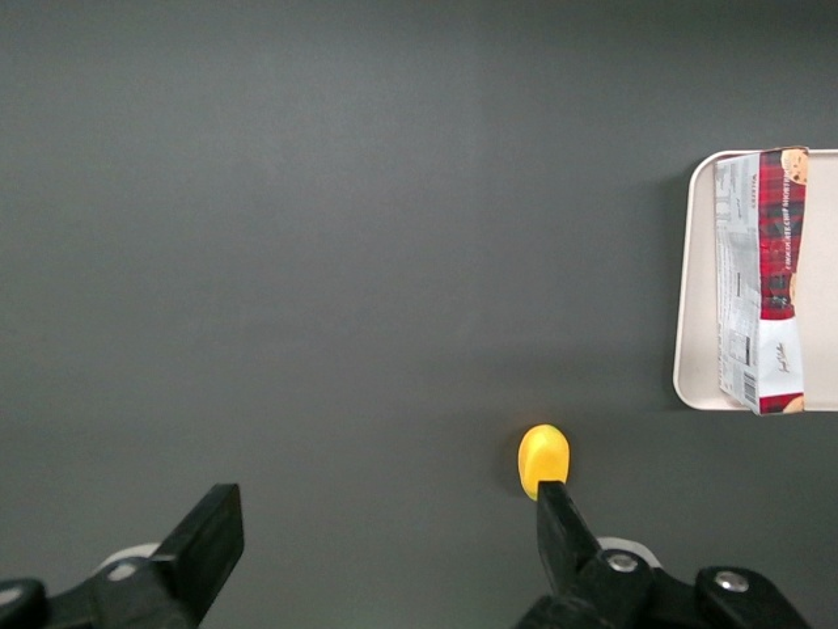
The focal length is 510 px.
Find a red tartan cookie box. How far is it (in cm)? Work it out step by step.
Position in the image: (761, 186)
Opposite edges: (761, 152), (761, 413)
Span in pixels = 413 - 152 = 261 px
Real span ≈ 23.4 cm
Distance from the camera = focal length * real span / span in pixels = 510 * 23.4 / 261 = 45.7 cm
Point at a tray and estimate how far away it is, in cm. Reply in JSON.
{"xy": [697, 346], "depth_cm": 53.7}
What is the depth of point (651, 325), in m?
0.536
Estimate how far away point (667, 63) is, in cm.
49.2
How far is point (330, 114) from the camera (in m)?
0.514
